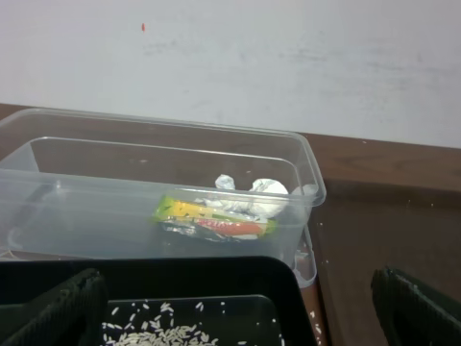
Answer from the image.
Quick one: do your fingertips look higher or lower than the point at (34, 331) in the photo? Higher.
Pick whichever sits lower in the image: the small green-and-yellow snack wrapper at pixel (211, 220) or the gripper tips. The gripper tips.
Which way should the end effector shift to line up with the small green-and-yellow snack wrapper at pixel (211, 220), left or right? Left.
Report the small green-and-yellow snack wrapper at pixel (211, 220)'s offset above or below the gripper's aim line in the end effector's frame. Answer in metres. Down: 0.079 m.
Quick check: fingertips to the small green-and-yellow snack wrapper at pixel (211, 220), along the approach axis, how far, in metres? 0.148 m.
